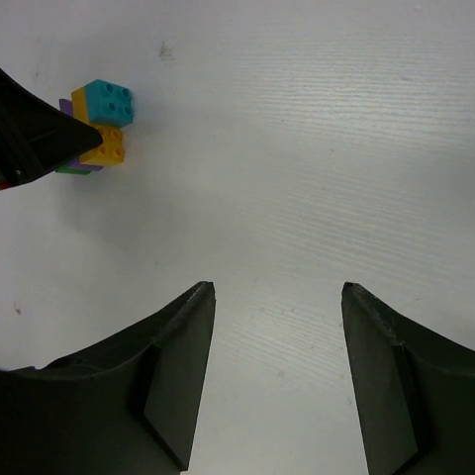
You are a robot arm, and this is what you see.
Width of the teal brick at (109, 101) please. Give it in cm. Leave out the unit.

3.7

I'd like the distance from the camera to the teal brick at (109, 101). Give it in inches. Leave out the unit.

12.9

